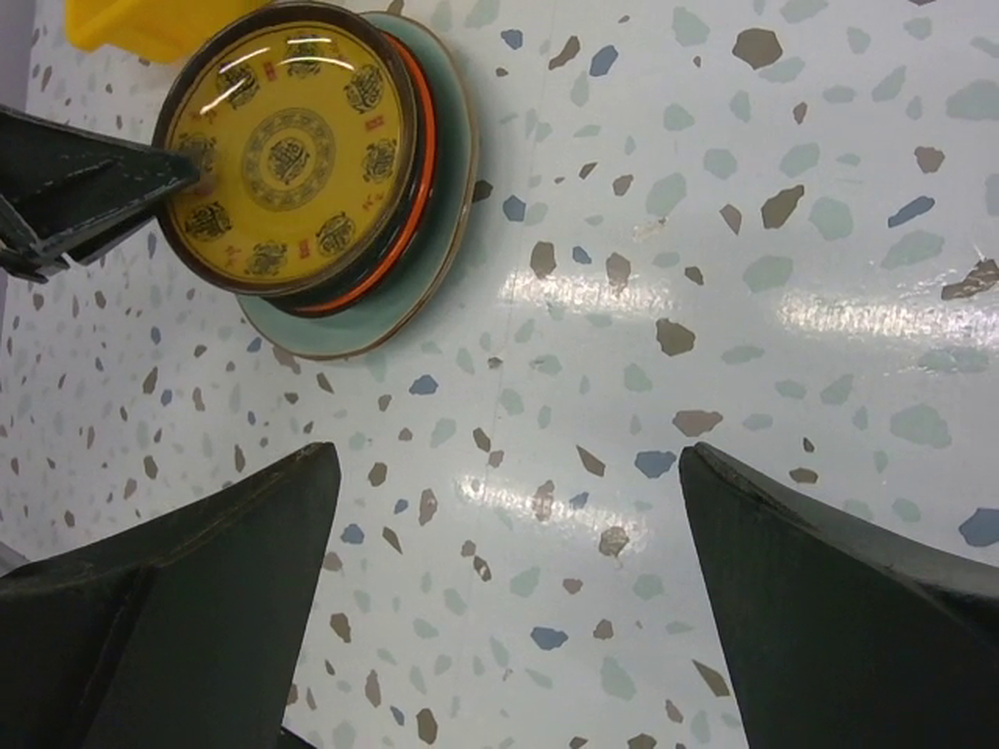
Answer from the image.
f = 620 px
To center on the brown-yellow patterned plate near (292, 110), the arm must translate left.
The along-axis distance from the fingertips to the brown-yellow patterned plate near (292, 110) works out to 0.232 m.
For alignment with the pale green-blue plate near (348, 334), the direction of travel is left.
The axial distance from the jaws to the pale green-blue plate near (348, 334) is 0.158 m.
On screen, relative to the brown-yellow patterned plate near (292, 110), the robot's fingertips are lower.
